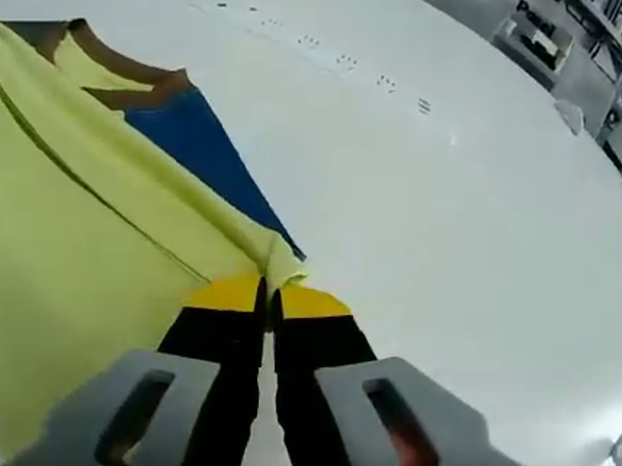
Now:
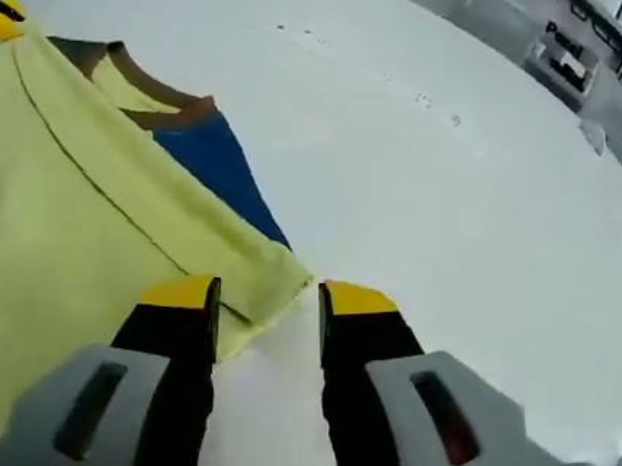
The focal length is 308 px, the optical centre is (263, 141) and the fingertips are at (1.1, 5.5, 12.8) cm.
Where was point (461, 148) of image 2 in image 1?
[431, 134]
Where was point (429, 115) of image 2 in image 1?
[394, 100]
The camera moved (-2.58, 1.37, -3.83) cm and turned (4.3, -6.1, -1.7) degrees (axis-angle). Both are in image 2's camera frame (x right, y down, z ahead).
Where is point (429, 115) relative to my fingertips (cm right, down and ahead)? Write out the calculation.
In image 1: (394, 100)
Lens distortion: too large to triangulate
Depth by eye ≈ 27.6 cm
Right of the camera ≈ 16.6 cm
Down from the camera ≈ -2.7 cm
Offset = (right, down, depth) − fingertips = (16.6, -2.7, 27.6) − (1.1, 5.5, 12.8) = (15.5, -8.2, 14.8) cm
Between the fingers? no
